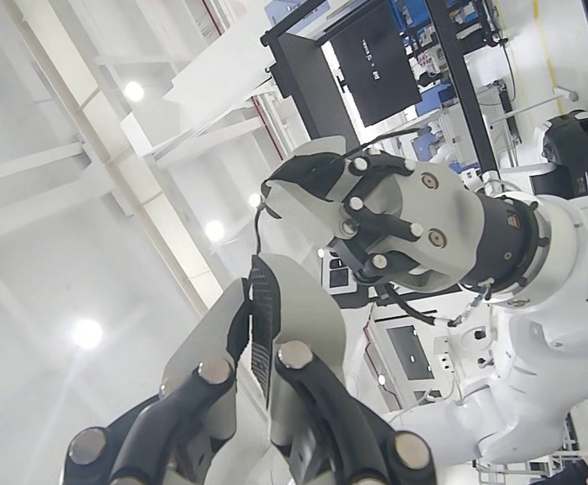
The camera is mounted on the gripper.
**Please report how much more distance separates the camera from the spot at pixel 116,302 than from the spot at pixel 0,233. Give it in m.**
roughly 0.51 m

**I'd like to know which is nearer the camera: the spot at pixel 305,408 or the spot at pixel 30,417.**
the spot at pixel 305,408

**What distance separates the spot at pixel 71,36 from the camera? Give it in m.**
roughly 2.64 m

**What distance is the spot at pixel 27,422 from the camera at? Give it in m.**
roughly 2.14 m

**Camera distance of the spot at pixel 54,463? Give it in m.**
roughly 2.19 m

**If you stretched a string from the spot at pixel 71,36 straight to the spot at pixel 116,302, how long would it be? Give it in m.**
roughly 2.33 m

